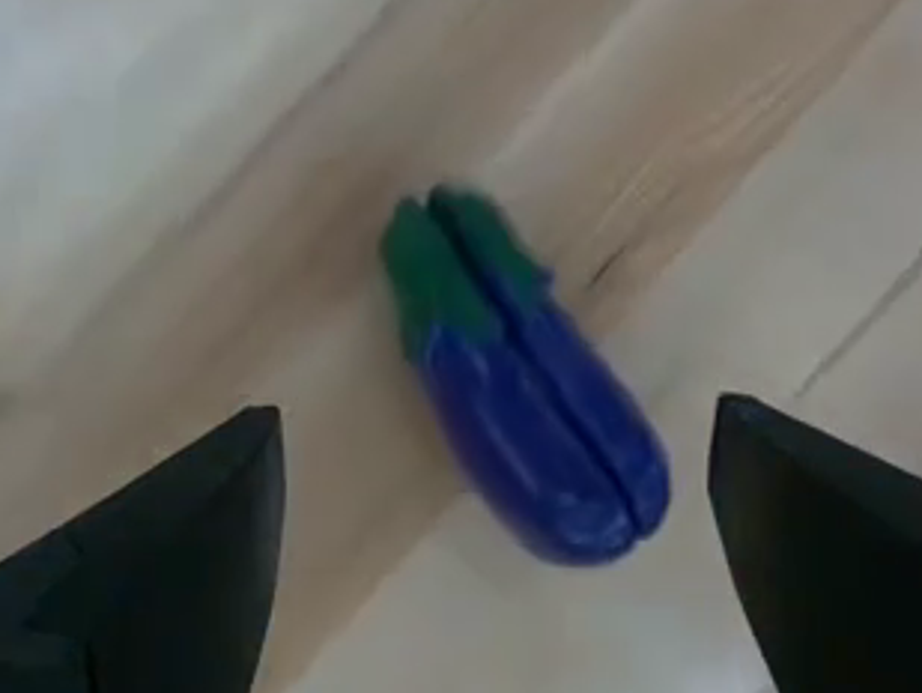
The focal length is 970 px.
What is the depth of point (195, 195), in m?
0.18
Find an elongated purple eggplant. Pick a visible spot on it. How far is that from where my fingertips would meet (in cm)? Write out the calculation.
Where the fingertips would meet: at (493, 445), depth ≈ 11.0 cm
Elongated purple eggplant: at (544, 485), depth ≈ 16.9 cm
Ahead = object depth - fingertip depth = 16.9 - 11.0 = 5.9 cm
Right of the fingertips ≈ 1.4 cm
Down from the fingertips ≈ 1.7 cm
Distance = sqrt(ahead^2 + right^2 + down^2) = sqrt(5.9^2 + 1.4^2 + 1.7^2) = 6.3 cm
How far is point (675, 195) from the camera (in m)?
0.20
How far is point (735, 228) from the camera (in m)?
0.20
